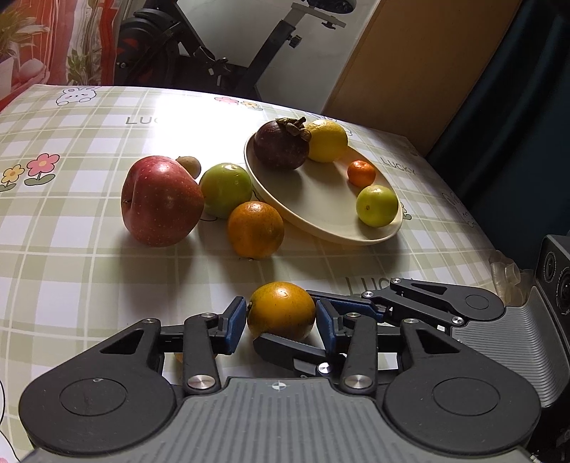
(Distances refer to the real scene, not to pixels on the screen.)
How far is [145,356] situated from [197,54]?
0.90 metres

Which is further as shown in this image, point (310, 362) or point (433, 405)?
point (310, 362)

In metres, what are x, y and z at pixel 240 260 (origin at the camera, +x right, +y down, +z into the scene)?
(-0.031, 0.016, 0.209)

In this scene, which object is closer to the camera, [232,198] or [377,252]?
[232,198]

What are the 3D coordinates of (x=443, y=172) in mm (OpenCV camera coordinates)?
(443, -185, 609)

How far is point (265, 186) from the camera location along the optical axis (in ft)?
0.87

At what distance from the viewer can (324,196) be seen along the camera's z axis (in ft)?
0.96

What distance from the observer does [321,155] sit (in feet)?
1.04

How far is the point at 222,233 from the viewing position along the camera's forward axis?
21.9 cm

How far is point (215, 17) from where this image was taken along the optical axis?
0.92m

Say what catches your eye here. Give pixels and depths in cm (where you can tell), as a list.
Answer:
- bench (89, 256): 16.0 cm
- big red apple (160, 203): 15.3 cm
- small brown fruit (189, 164)
- green fruit (225, 189): 20.1 cm
- green checked cloth (71, 221): 16.9 cm
- cream plate (321, 228)

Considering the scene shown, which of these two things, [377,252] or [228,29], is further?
[228,29]

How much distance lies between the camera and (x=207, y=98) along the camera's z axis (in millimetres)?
380

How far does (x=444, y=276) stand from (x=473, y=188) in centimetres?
39.6

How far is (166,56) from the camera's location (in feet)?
2.71

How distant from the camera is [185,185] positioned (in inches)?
6.53

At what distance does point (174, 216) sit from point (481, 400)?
0.17 m

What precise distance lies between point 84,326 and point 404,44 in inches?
29.52
